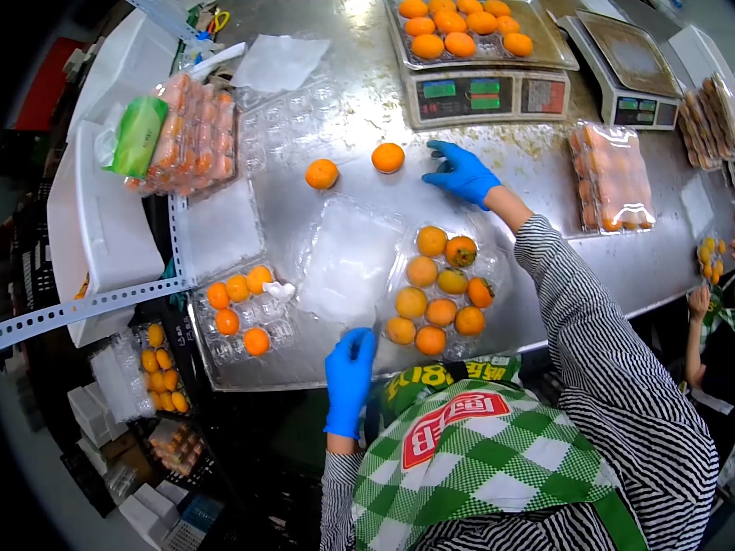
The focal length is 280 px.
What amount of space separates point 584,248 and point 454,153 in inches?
13.51

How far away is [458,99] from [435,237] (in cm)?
26.1

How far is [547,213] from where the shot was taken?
17.92 inches

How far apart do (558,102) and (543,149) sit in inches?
4.42

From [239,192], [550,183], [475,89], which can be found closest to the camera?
[475,89]

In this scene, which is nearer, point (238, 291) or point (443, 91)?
point (443, 91)

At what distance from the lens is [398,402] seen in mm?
408

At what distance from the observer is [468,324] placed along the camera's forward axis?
45.2 cm

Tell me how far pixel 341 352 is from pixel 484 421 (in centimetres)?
23.8

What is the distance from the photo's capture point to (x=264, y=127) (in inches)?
19.52

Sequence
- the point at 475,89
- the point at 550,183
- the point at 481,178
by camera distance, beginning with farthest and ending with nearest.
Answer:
1. the point at 550,183
2. the point at 475,89
3. the point at 481,178

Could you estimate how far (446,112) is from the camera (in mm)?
433

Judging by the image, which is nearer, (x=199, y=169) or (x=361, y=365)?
(x=361, y=365)

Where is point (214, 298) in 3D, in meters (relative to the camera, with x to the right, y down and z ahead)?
(-0.311, 0.044, 0.508)

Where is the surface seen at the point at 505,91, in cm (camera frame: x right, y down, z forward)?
(23.9, -34.1, 38.6)

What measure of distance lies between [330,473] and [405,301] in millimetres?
294

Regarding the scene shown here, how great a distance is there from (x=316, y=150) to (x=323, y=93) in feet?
0.430

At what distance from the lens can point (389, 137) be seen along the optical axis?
47.8cm

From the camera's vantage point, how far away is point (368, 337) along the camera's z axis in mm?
397

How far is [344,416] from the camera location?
0.345 meters

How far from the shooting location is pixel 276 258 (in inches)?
20.91

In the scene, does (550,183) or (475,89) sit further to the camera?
(550,183)

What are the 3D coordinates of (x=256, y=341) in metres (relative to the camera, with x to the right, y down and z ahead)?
(-0.216, 0.125, 0.505)
